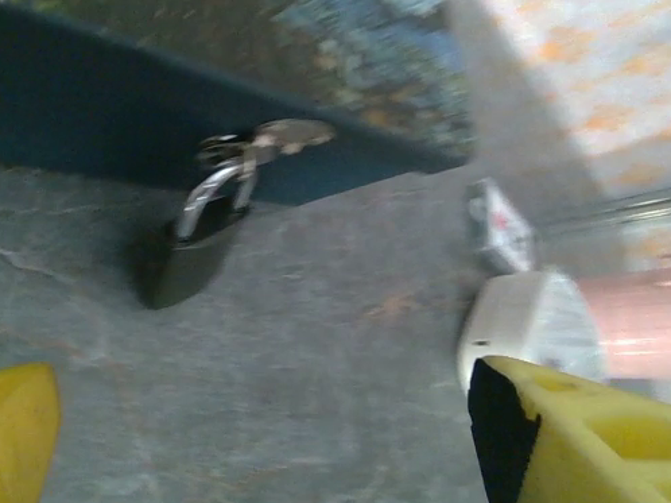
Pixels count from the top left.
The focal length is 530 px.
The depth of the padlock near 198,239 is 144 millimetres.
To grasp the padlock near 198,239, the jaws have to slide left.
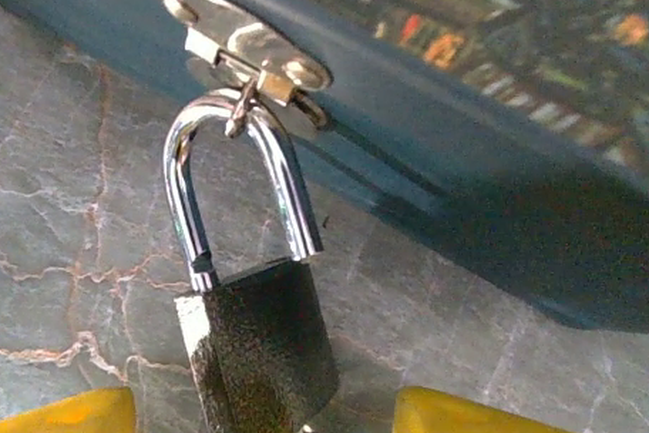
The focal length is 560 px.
The depth of the padlock near 265,373 is 94 millimetres.
